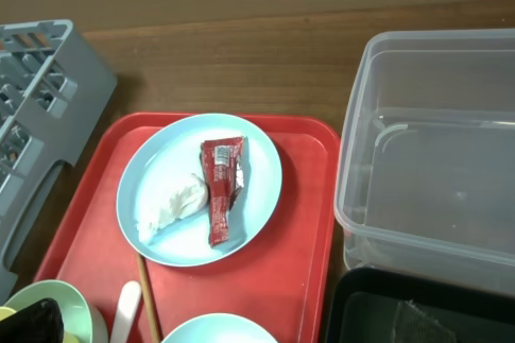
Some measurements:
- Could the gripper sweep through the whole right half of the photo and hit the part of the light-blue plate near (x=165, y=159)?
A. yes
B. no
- B
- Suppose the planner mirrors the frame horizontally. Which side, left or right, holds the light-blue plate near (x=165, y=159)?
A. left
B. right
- B
